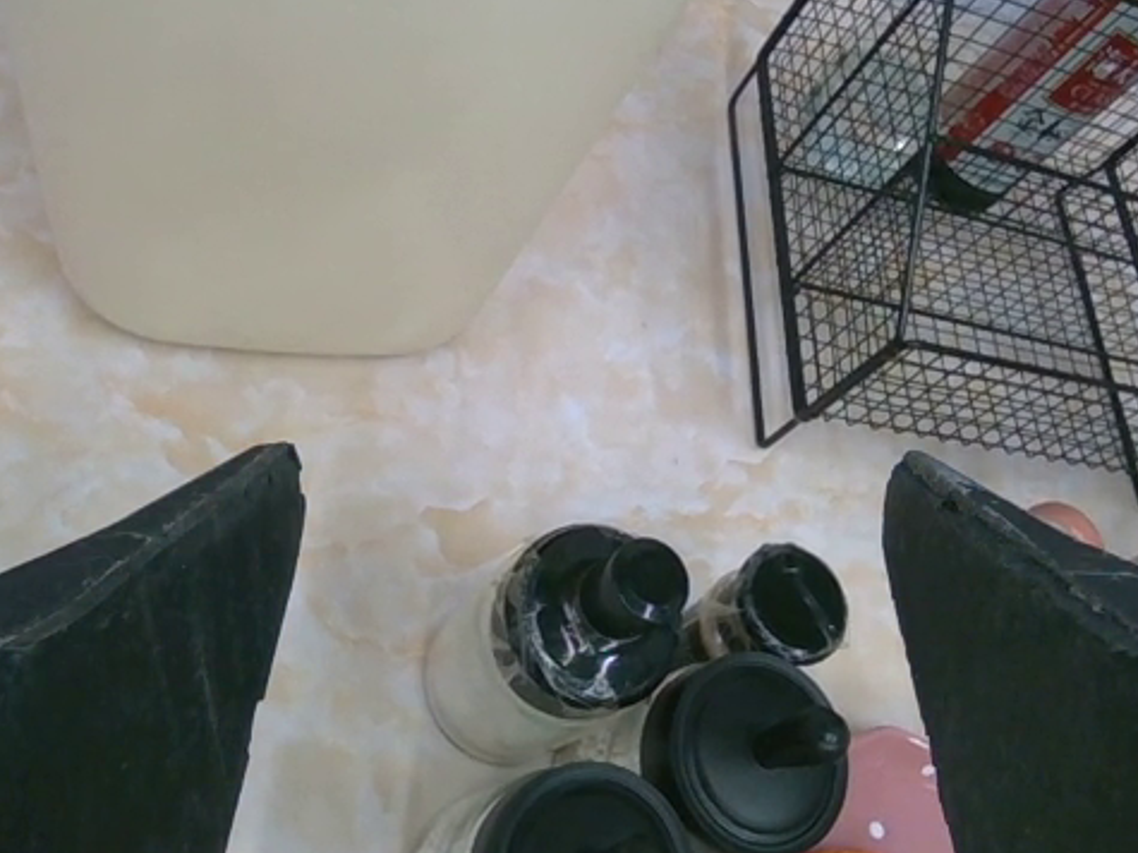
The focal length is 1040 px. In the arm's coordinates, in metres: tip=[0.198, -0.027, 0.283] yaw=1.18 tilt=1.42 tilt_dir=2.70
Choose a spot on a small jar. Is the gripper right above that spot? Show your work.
Small jar: pixel (561, 844)
Going straight down, the gripper lands at: (318, 769)
Gap right in the picture ≈ 0.055 m
Gap up in the picture ≈ -0.031 m
Picture right, in the arm's axes = (cos(yaw), sin(yaw)) = (cos(1.18), sin(1.18)) = (0.381, 0.925)
Picture up, in the arm's axes = (-sin(yaw), cos(yaw)) = (-0.925, 0.381)
Move = gap right * picture right + gap up * picture up = 0.055 * (0.381, 0.925) + (-0.031) * (-0.925, 0.381) = (0.050, 0.039) m
Target = tip + move = (0.198, -0.027) + (0.050, 0.039) = (0.248, 0.012) m
Length of the move = sqrt(0.050^2 + 0.039^2) = 0.063 m
Lined up (within 0.02 m)? 0.063 >= 0.02, so no
